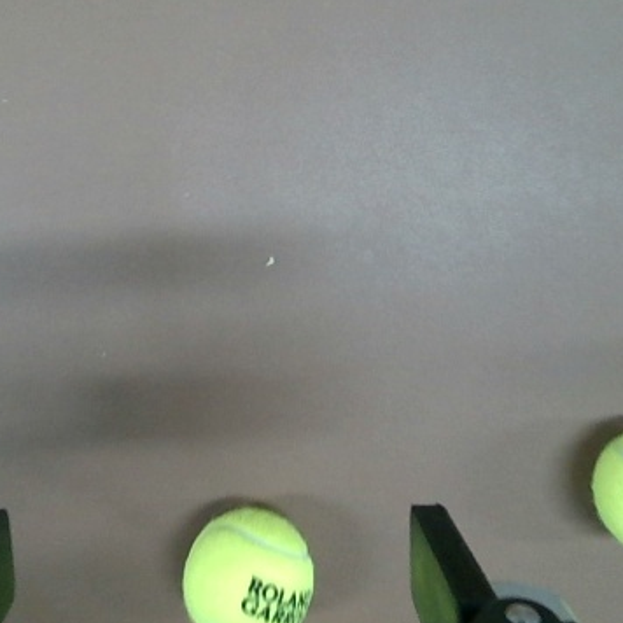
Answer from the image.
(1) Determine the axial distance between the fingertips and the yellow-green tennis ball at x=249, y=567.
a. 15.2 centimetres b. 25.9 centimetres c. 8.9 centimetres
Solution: a.
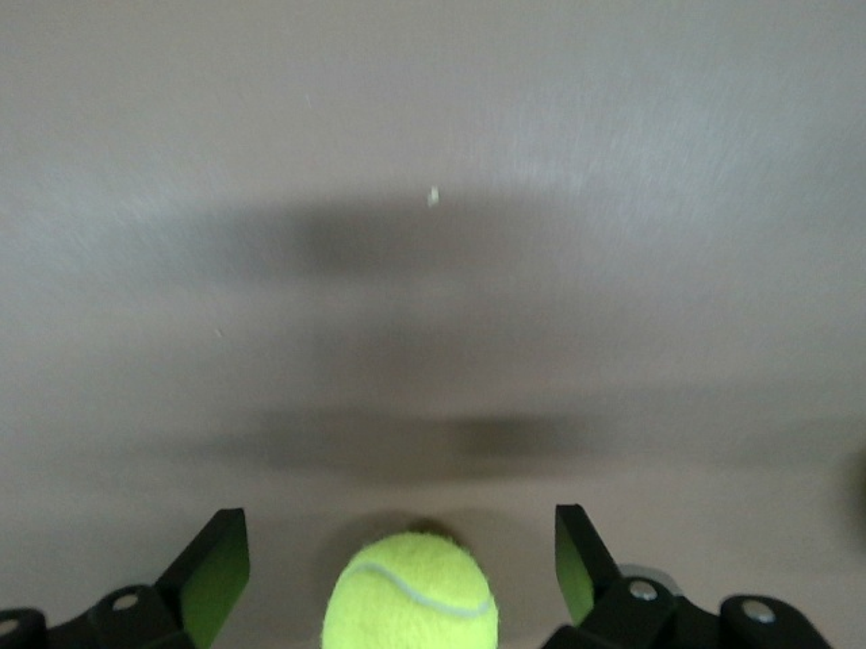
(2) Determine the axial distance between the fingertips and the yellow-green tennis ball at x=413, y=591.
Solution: 1.7 centimetres
